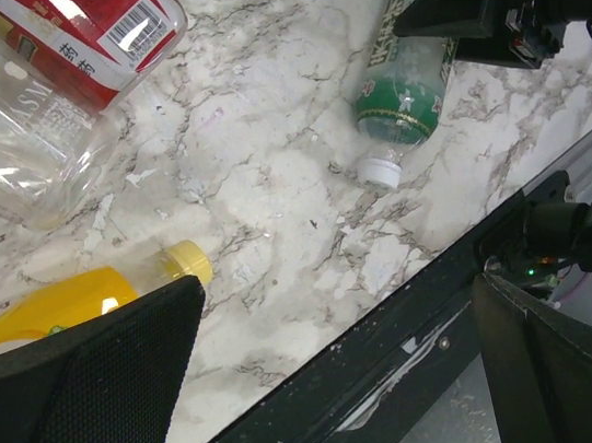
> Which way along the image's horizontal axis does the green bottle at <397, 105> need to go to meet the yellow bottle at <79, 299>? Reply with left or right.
left
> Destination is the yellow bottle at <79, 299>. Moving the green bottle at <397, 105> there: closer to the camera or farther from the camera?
closer
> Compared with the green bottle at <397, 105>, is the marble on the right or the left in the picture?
left
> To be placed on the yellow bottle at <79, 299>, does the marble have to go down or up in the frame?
down
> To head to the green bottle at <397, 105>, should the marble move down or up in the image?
up
